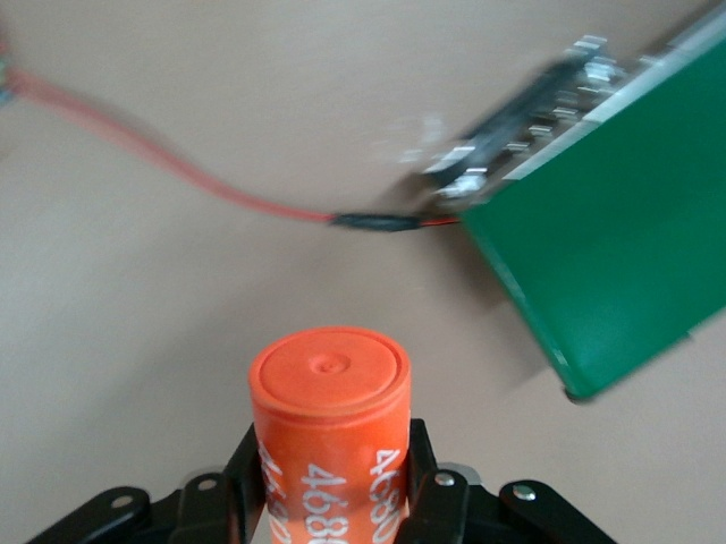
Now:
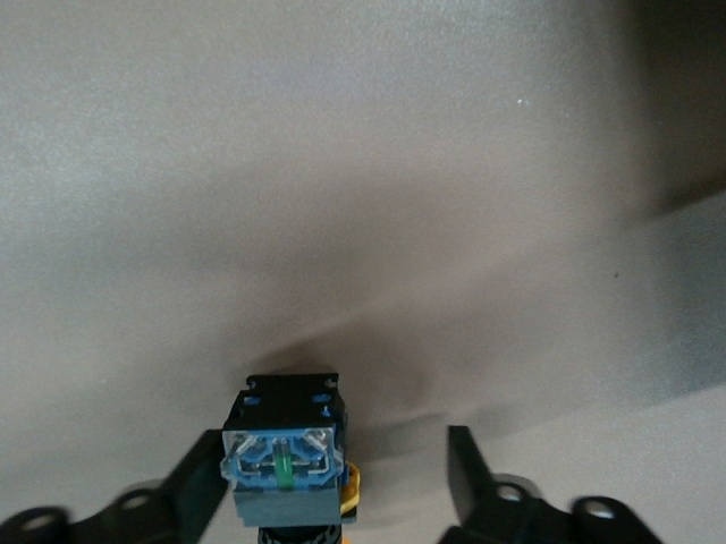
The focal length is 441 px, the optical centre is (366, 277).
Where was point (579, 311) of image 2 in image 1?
[468, 357]
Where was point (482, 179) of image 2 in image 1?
[411, 319]
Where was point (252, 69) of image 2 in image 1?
[313, 305]
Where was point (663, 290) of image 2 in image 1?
[500, 340]
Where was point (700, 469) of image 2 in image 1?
[549, 411]
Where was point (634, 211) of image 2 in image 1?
[476, 314]
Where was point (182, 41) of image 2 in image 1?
[285, 302]
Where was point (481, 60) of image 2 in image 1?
[398, 280]
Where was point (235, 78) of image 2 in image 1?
[307, 309]
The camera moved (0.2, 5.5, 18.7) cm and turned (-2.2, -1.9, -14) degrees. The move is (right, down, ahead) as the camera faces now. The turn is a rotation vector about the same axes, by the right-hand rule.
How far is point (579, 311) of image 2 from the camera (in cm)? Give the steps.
In image 1: (468, 357)
Lens distortion: small
With the camera's turn undone = (468, 357) rotated by (2.2, 1.9, 14) degrees = (462, 364)
Parallax in x = 462 - 579 = -117 px
Pixels from centre = 462 - 366 = 96 px
Depth = (focal length × move right - pixels from centre × move ahead) / parallax = (441 × 0.2 - 96 × 18.7) / (-117) = (88.2 - 1795.2) / (-117) = -1707 / (-117) = 14.6 cm
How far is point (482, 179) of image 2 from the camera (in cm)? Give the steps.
In image 1: (411, 319)
Lens distortion: small
With the camera's turn undone = (411, 319) rotated by (2.2, 1.9, 14) degrees = (416, 314)
Parallax in y = 314 - 179 = 135 px
Pixels from centre = 314 - 277 = 37 px
Depth = (focal length × move down - pixels from centre × move ahead) / parallax = (441 × 5.5 - 37 × 18.7) / 135 = (2425.5 - 691.9) / 135 = 1733.6 / 135 = 12.8 cm
